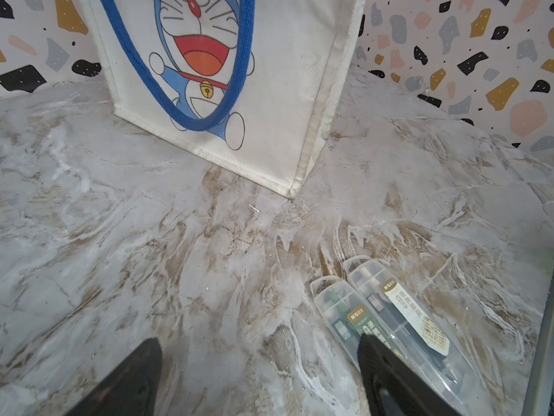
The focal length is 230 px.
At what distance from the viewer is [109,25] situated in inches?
10.16

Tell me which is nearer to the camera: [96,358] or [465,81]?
[96,358]

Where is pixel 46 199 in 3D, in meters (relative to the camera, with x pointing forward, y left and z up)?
(0.255, 0.269, 0.010)

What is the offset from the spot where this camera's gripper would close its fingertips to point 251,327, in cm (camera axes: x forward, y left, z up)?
(12.0, 1.8, -5.0)

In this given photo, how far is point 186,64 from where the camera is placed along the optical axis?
0.842 feet

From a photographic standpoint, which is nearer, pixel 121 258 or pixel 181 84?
pixel 121 258

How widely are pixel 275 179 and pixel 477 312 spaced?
0.264 m

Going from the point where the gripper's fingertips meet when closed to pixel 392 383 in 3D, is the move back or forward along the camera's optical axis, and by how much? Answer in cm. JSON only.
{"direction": "back", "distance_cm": 2.1}

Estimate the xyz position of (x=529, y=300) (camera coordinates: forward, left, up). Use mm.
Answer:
(282, -286, -98)

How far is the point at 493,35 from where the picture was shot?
1.567 ft

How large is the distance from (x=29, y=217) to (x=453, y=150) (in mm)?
628

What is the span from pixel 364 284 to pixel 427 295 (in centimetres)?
7.9

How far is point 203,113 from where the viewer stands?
0.288m

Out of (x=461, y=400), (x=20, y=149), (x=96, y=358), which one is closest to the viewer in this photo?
(x=96, y=358)

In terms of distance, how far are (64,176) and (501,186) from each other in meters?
0.638

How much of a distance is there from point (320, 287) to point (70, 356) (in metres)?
0.229

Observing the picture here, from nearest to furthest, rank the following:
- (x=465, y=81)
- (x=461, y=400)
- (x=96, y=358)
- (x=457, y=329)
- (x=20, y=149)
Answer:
(x=96, y=358), (x=461, y=400), (x=457, y=329), (x=20, y=149), (x=465, y=81)

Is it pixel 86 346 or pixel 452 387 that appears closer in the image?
pixel 86 346

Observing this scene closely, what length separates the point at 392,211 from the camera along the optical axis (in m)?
0.329

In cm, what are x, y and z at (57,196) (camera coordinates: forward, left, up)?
(25.9, 25.9, 1.2)

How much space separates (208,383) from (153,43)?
320 mm

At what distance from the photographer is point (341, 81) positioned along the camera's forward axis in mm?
219

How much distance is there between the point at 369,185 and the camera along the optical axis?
13.93 inches

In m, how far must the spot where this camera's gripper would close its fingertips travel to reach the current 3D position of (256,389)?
0.127

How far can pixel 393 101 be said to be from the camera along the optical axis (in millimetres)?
519

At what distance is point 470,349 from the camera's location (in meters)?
0.237

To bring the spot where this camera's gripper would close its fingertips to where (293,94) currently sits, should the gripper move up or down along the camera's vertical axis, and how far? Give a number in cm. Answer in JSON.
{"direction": "up", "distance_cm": 15.7}
